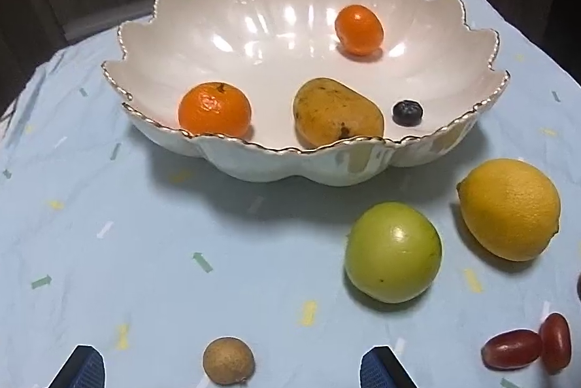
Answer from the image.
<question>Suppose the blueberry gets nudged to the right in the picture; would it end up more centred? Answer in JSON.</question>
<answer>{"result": "no"}</answer>
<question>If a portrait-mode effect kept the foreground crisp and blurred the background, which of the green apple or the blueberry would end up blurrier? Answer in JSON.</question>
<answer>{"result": "the blueberry"}</answer>
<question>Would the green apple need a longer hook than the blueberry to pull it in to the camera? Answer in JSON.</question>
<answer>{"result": "no"}</answer>
